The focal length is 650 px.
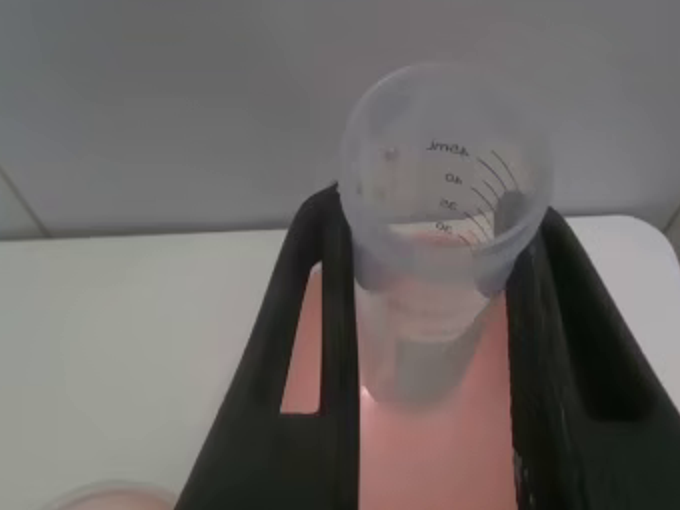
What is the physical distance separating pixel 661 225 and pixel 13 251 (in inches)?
16.16

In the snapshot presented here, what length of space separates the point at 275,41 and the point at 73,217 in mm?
183

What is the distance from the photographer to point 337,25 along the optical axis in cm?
27.8

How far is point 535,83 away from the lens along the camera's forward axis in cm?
30.9

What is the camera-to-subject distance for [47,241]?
1.328ft

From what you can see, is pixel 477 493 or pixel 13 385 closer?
pixel 477 493

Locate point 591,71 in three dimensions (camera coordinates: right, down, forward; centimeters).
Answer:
(12.1, -8.8, 30.4)

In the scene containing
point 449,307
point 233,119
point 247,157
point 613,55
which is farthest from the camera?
point 247,157

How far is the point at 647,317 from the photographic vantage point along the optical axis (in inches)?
14.55

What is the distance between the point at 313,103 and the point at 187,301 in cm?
13.9

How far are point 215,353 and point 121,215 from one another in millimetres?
104

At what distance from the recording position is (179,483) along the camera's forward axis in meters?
0.325

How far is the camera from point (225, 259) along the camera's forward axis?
0.394m

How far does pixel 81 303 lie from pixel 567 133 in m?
0.288

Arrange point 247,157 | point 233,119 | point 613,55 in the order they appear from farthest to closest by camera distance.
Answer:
point 247,157
point 233,119
point 613,55

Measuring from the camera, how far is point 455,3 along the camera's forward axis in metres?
0.270

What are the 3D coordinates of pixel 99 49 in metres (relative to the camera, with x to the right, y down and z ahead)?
(-0.105, -0.090, 0.286)

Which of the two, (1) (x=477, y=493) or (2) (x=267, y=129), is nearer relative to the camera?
(1) (x=477, y=493)

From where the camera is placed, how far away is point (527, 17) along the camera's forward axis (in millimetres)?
277

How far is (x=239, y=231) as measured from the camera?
408mm

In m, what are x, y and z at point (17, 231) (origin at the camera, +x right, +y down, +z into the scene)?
(-0.195, -0.015, 0.403)

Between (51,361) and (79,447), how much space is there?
54 mm
